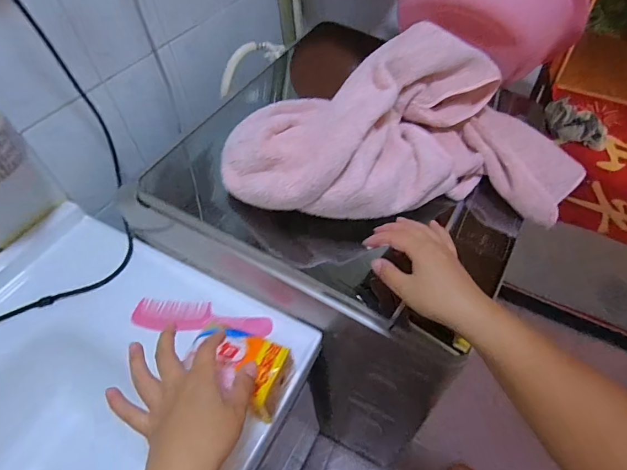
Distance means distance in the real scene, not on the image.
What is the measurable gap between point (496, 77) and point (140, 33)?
0.59 metres

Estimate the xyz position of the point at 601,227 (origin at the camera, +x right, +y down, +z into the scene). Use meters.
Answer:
(1.213, -0.032, 1.586)

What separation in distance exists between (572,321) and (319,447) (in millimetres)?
948

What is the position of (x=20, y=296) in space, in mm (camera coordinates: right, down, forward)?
(-441, 91, 649)

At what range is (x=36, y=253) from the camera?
66.8 centimetres

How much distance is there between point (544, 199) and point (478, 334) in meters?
0.30

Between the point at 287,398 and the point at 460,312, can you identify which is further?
the point at 287,398

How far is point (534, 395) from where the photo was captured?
31.2cm

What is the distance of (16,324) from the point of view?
2.029 ft

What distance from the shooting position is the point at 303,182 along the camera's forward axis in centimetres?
45.8

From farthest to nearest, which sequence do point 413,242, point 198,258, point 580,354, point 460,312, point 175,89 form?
point 580,354 → point 175,89 → point 198,258 → point 413,242 → point 460,312

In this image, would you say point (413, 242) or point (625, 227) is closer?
point (413, 242)

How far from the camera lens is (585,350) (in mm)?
1314

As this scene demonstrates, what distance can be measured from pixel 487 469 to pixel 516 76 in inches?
38.58

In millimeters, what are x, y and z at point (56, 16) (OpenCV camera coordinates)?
(-359, -309, 577)

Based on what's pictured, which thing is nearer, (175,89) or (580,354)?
(175,89)

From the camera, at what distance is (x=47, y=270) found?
26.50 inches

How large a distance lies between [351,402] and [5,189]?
3.221ft

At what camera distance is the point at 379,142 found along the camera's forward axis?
1.589ft

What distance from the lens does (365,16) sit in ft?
3.23

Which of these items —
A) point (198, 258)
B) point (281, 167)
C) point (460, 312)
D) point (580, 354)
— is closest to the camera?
point (460, 312)

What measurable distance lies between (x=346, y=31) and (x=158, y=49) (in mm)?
361

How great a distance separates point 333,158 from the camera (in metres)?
0.45
